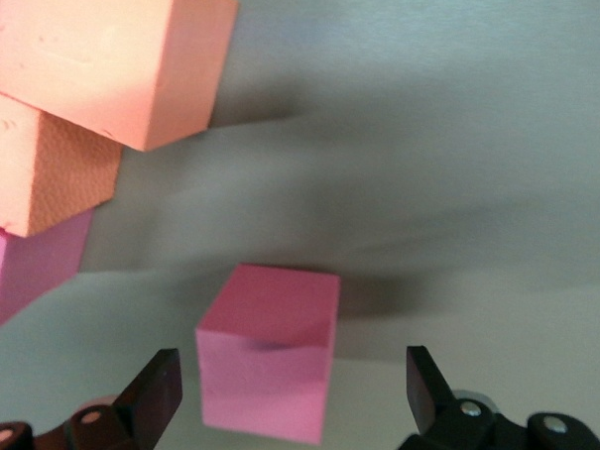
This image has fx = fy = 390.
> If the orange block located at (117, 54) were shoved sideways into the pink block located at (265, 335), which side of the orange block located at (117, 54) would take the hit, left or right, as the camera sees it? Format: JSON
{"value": "right"}
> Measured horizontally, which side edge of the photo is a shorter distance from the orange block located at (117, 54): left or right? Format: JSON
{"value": "left"}
